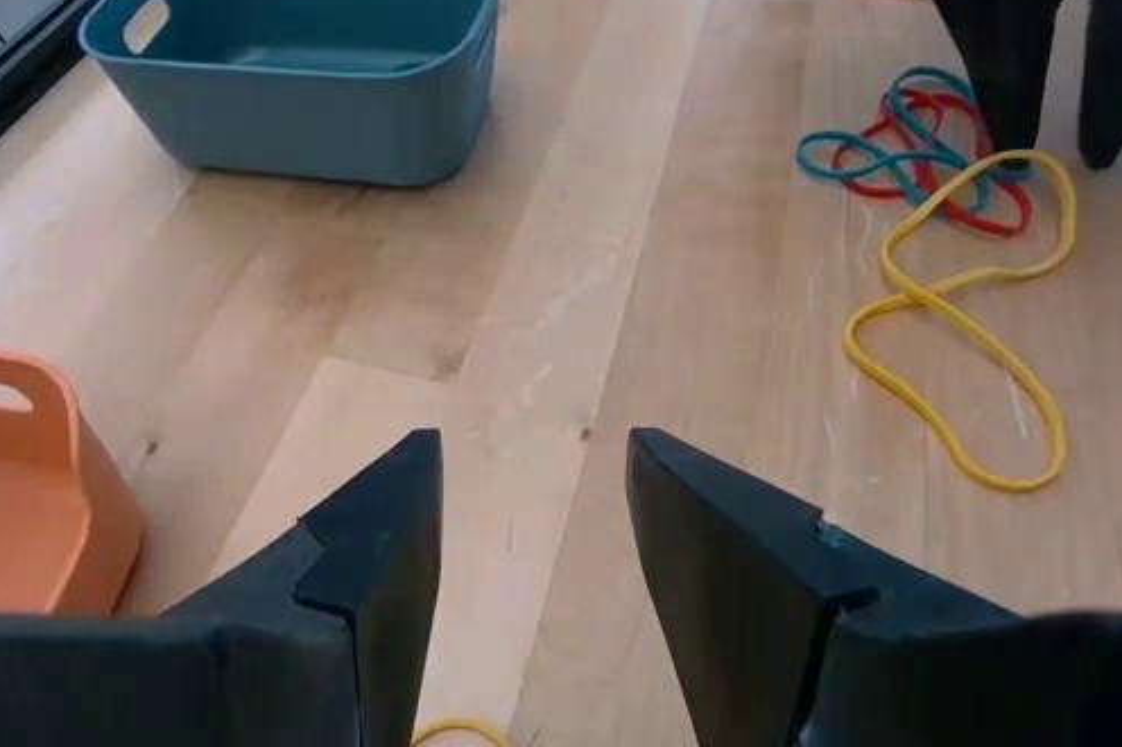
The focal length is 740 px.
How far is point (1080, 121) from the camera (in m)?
0.264
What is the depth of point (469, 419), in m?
0.230
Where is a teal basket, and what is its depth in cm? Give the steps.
Pixel: (313, 78)
Edge pixels: (96, 58), (494, 58)
Size in the image = 494 − 96 = 398 px
Actual size ≈ 14.5 cm
Distance from the camera = focal length × actual size ÷ size in the image = 740 × 14.5 ÷ 398 = 27.0 cm
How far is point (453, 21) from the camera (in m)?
0.317
